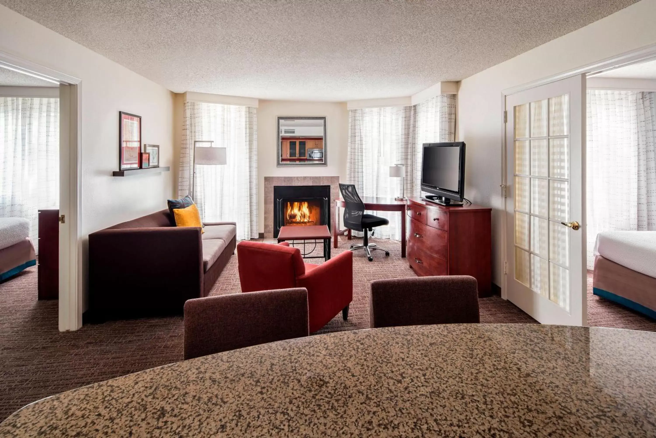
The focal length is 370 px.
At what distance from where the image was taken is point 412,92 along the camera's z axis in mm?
5492

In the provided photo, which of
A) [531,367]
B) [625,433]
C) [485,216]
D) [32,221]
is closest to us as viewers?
[625,433]

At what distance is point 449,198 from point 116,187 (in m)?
3.50

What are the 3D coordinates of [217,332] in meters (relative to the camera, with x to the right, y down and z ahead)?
(-0.35, 0.36, 1.16)

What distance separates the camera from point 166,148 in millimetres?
5309

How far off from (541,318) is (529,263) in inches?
19.5

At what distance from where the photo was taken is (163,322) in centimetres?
316

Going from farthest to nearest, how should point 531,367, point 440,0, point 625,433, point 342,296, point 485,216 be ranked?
1. point 485,216
2. point 342,296
3. point 440,0
4. point 531,367
5. point 625,433

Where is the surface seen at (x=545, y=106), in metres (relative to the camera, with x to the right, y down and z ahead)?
(1.79, -0.93, 3.02)

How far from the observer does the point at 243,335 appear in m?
1.18

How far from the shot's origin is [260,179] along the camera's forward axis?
643cm

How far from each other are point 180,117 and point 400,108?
11.5 feet

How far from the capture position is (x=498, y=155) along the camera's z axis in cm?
368

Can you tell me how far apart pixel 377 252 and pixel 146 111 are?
3.70 m

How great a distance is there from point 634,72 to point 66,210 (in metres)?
5.82

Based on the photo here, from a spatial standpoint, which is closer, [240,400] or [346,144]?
[240,400]

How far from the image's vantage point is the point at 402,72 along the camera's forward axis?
4.21m

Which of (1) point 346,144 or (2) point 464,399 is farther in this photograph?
(1) point 346,144

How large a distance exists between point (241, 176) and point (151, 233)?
124 inches

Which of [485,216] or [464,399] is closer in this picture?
[464,399]

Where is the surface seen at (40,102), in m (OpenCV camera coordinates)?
(-4.15, -1.68, 5.29)

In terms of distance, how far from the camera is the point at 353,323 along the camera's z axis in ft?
10.2

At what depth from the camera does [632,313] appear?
329cm
